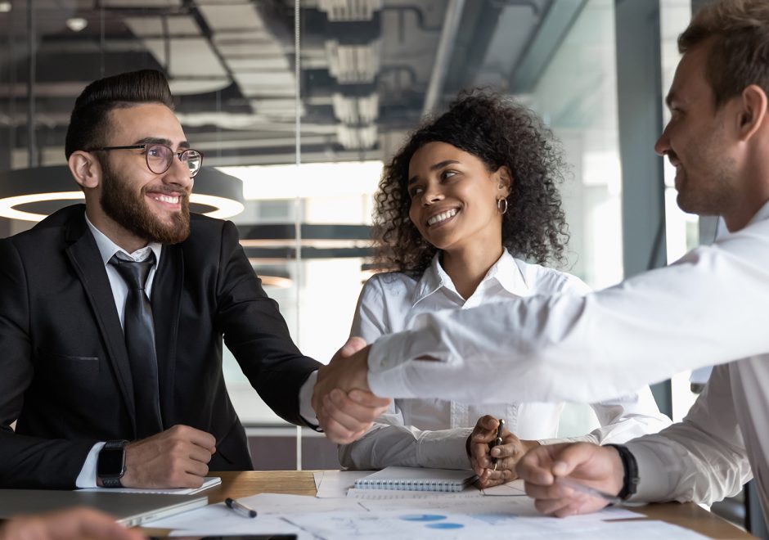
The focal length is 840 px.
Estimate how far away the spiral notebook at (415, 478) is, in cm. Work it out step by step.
Edges: (360, 478), (474, 481)
Real size across the view: about 21.8 cm
Size in pixels = sqrt((474 - 360)^2 + (481 - 478)^2) = 114 px
Distance = focal length * real size / size in pixels = 840 * 21.8 / 114 = 160.6 cm
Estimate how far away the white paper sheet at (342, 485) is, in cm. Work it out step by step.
Edges: (313, 475), (371, 473)
Real size across the view: about 11.5 cm
Size in pixels = sqrt((371 - 313)^2 + (475 - 473)^2) = 58 px
Distance = focal length * real size / size in pixels = 840 * 11.5 / 58 = 166.6 cm
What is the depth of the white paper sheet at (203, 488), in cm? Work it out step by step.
Edges: (80, 491), (221, 480)
Real size across the view: about 27.3 cm
Size in pixels = sqrt((221 - 80)^2 + (491 - 480)^2) = 141 px
Distance = focal length * real size / size in pixels = 840 * 27.3 / 141 = 162.6 cm
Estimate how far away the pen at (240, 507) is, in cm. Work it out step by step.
Edges: (224, 500), (255, 517)
Real size across the view: about 5.8 cm
Size in pixels = sqrt((255 - 224)^2 + (517 - 500)^2) = 35 px
Distance = focal length * real size / size in pixels = 840 * 5.8 / 35 = 139.2 cm
